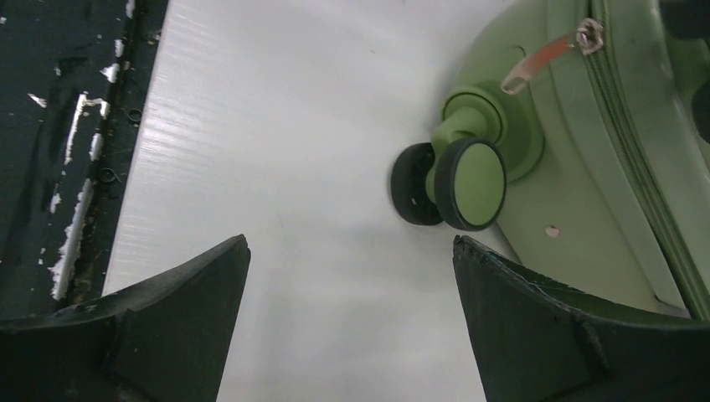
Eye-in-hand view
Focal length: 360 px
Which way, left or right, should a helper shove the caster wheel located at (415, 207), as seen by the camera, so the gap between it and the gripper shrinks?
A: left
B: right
A
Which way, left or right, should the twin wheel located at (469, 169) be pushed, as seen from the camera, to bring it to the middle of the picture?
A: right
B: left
B
